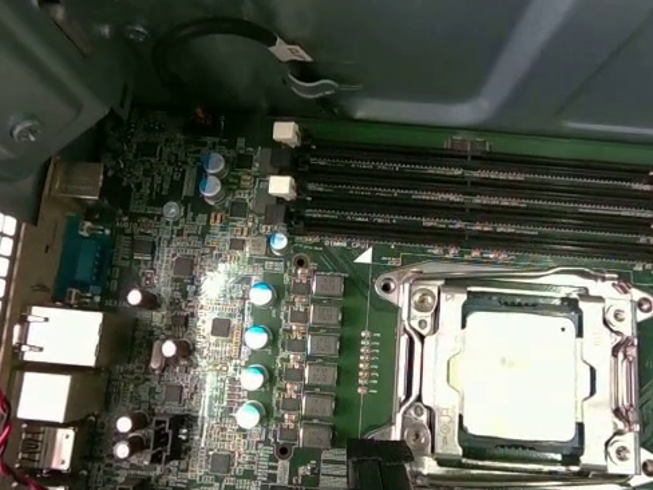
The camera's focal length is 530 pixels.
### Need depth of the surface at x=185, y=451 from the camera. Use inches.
7.2

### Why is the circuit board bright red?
It isn't red; it's green.

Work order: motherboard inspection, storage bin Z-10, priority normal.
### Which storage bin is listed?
The storage bin listed is Z-10.

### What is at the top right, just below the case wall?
A row of black memory slots.

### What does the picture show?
The inside of a computer case, with a green motherboard holding a processor in its socket, memory slots and rear ports.

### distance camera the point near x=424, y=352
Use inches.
7.2

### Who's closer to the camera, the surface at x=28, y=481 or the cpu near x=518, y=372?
surface at x=28, y=481

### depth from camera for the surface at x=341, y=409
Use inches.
7.3

